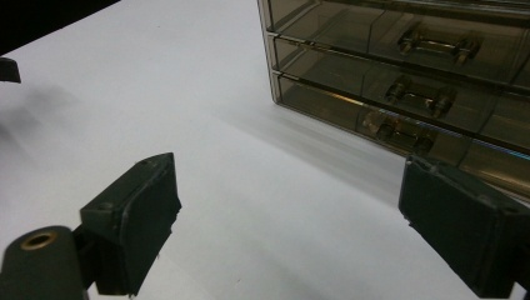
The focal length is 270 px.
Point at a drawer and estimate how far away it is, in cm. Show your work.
Position in the image: (474, 49)
Opposite edges: (446, 70), (453, 18)
Span in pixels = √((453 − 446)² + (70 − 18)²) = 52 px
True span ≈ 2.6 cm
Distance = focal length × true span / span in pixels = 270 × 2.6 / 52 = 13.5 cm
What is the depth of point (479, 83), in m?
0.137
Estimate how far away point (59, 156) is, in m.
0.252
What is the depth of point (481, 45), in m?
0.125
